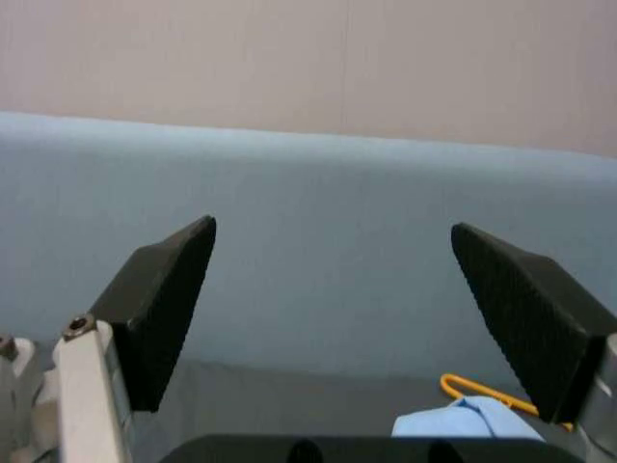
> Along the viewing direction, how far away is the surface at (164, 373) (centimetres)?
Around 9 centimetres
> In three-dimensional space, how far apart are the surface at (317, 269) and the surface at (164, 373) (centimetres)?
Around 57 centimetres
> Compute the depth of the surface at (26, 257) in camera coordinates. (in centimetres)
Around 68 centimetres
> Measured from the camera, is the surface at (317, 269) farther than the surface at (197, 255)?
Yes
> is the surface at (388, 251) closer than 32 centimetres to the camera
No
